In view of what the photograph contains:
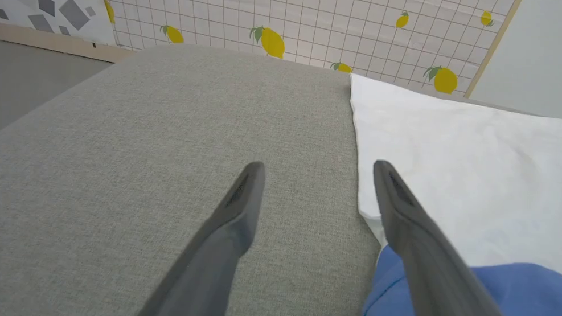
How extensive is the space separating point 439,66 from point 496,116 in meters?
0.582

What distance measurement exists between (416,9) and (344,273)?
0.842 m

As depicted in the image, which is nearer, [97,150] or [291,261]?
[291,261]

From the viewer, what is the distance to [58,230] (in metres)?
0.199

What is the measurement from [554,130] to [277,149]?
393 mm

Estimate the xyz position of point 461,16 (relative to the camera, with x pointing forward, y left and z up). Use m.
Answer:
(0.732, -0.521, 0.412)

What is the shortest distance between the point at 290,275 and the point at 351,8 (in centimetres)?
83.0

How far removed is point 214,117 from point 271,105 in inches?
2.49

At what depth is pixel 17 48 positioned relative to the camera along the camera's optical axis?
45.25 inches

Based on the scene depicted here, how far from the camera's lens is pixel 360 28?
2.694 ft

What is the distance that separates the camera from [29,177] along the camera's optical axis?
9.13 inches

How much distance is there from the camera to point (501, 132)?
31.3cm

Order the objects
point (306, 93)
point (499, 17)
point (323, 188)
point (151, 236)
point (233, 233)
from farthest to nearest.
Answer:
point (499, 17)
point (306, 93)
point (323, 188)
point (151, 236)
point (233, 233)

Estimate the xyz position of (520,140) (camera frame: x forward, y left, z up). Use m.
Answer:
(0.305, -0.293, 0.021)

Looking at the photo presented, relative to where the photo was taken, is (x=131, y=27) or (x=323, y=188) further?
(x=131, y=27)

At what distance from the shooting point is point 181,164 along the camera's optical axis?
244 millimetres

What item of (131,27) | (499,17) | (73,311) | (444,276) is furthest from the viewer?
(131,27)

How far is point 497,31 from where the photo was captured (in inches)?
28.83

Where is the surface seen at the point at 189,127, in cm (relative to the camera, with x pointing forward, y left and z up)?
(28.1, 8.9, 3.0)

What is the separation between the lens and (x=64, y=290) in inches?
6.75

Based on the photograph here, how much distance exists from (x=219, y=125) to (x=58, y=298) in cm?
17.5

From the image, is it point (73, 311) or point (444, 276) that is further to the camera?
point (73, 311)

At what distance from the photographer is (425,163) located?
0.253m
